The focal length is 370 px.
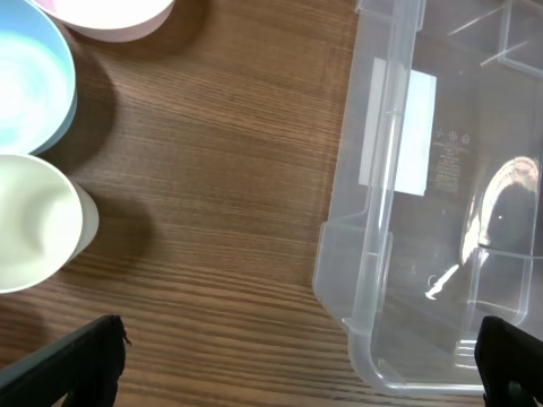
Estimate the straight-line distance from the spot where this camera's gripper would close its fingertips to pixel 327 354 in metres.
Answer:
0.256

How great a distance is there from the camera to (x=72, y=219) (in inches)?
11.51

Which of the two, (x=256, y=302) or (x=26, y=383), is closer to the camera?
(x=26, y=383)

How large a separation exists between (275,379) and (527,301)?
0.918ft

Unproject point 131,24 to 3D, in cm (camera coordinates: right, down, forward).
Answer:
(-9.7, -12.5, 26.4)

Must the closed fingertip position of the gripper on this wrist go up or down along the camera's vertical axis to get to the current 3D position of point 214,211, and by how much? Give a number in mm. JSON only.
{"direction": "up", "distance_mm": 27}

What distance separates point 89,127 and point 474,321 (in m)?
0.395

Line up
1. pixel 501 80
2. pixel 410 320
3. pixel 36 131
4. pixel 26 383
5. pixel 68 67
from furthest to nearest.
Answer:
pixel 501 80 > pixel 410 320 > pixel 36 131 > pixel 68 67 > pixel 26 383

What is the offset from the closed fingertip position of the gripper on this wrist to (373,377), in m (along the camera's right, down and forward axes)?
(0.045, 0.055, 0.089)

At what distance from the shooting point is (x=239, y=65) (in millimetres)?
322

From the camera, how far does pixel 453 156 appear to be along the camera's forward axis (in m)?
0.357

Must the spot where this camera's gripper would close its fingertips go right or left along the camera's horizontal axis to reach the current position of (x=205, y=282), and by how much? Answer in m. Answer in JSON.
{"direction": "left", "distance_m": 0.061}

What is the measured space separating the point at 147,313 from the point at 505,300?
13.73 inches

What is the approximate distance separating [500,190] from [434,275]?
118 mm

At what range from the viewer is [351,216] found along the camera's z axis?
0.919 ft

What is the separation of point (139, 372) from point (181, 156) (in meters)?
0.175

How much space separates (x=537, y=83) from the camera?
14.97 inches

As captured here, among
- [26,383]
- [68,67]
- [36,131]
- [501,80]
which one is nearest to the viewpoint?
[26,383]

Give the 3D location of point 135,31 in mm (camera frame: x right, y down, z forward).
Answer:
(-100, -128, 281)

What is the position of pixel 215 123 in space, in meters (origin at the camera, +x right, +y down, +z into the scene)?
(-0.047, -0.068, 0.316)

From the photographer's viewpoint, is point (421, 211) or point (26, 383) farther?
point (421, 211)

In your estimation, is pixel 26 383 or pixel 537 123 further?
pixel 537 123

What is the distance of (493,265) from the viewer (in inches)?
14.25

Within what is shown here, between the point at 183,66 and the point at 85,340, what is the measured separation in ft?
0.900

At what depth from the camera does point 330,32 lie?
0.339 metres

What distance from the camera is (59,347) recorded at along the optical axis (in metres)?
0.077

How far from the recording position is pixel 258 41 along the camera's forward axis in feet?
1.071
